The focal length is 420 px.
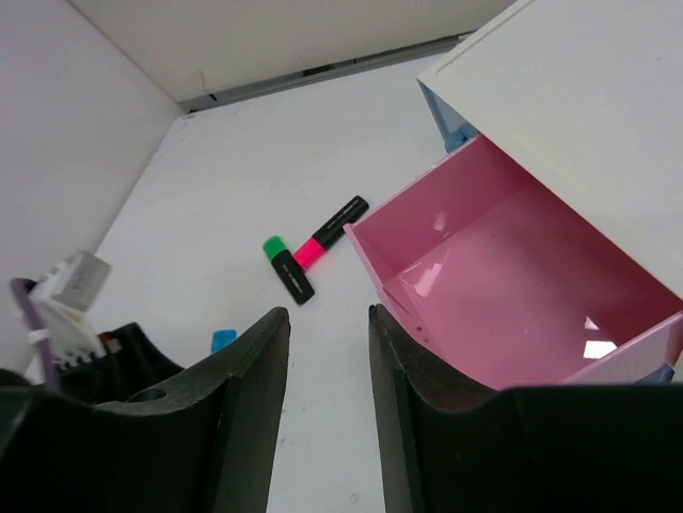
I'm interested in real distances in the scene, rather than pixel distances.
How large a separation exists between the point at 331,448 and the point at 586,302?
23.7 cm

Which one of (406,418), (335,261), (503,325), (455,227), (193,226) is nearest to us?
(406,418)

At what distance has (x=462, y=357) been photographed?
0.868 feet

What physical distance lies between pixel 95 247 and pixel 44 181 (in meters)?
0.141

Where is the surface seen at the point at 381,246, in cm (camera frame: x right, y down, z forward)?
(2.7, -0.9, 29.6)

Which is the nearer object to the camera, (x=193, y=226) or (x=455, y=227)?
(x=455, y=227)

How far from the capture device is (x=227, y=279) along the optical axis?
1.785 ft

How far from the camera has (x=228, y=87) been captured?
81.7cm

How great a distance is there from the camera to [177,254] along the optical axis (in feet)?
2.064

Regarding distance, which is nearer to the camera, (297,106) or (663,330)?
(663,330)

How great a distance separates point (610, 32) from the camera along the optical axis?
23.6cm

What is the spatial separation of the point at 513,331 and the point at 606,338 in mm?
49

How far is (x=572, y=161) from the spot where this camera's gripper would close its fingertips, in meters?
0.148

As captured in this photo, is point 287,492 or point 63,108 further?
point 63,108

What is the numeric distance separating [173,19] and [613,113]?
28.65 inches

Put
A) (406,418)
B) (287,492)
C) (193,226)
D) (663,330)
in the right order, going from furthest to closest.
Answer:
1. (193,226)
2. (287,492)
3. (663,330)
4. (406,418)

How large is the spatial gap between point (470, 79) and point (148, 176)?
71.3cm

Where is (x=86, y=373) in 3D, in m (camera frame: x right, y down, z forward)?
(-0.171, 0.076, 0.278)

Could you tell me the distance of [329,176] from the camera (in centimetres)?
55.0

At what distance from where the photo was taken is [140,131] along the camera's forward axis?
83.9cm

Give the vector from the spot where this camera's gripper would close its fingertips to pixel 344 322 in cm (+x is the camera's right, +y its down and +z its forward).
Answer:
(0.6, 4.3, 27.3)

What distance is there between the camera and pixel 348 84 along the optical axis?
2.103 ft

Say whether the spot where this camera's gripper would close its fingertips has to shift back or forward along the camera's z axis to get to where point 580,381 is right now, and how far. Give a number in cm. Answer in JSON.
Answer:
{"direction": "forward", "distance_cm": 2.6}

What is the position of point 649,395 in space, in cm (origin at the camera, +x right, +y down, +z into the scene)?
(2.4, 1.1, 3.3)

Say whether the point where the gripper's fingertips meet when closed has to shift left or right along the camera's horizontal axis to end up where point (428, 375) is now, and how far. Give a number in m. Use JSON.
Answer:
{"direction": "right", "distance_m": 0.022}

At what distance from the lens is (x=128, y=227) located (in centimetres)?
75.1

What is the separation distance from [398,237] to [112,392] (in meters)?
0.220
